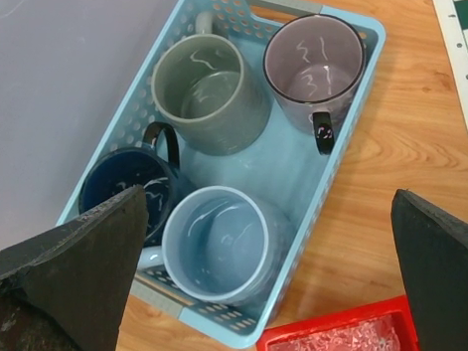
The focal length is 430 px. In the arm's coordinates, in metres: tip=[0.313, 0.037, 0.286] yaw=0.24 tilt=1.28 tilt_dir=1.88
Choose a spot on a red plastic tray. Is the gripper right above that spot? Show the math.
Red plastic tray: pixel (392, 307)
Going straight down, the gripper lands at: (334, 275)
Offset right in the image ≈ 0.046 m
Offset up in the image ≈ -0.031 m
Image right, in the arm's axes = (cos(yaw), sin(yaw)) = (cos(0.24), sin(0.24)) = (0.971, 0.238)
Image up, in the arm's axes = (-sin(yaw), cos(yaw)) = (-0.238, 0.971)
Move = offset right · image right + offset up · image up = 0.046 · (0.971, 0.238) + (-0.031) · (-0.238, 0.971) = (0.052, -0.019) m
Goal = tip + move = (0.313, 0.037) + (0.052, -0.019) = (0.365, 0.018) m
Length of the move = √(0.052² + (-0.019)²) = 0.055 m
Lined up (within 0.02 m)? 0.055 ≥ 0.02, so no
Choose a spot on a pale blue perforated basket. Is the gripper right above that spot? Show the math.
Pale blue perforated basket: pixel (281, 171)
Going straight down, the gripper lands at: (334, 275)
Offset right in the image ≈ -0.048 m
Offset up in the image ≈ 0.102 m
Image right, in the arm's axes = (cos(yaw), sin(yaw)) = (cos(0.24), sin(0.24)) = (0.971, 0.238)
Image up, in the arm's axes = (-sin(yaw), cos(yaw)) = (-0.238, 0.971)
Move = offset right · image right + offset up · image up = -0.048 · (0.971, 0.238) + 0.102 · (-0.238, 0.971) = (-0.071, 0.088) m
Goal = tip + move = (0.313, 0.037) + (-0.071, 0.088) = (0.242, 0.125) m
Length of the move = √((-0.071)² + 0.088²) = 0.113 m
Lined up (within 0.02 m)? 0.113 ≥ 0.02, so no
